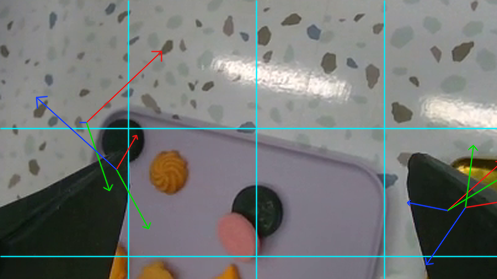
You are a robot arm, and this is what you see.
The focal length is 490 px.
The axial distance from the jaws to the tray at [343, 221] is 102 millimeters.
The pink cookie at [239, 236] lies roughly 284 millimeters from the fingertips.
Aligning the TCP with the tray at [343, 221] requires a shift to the right.
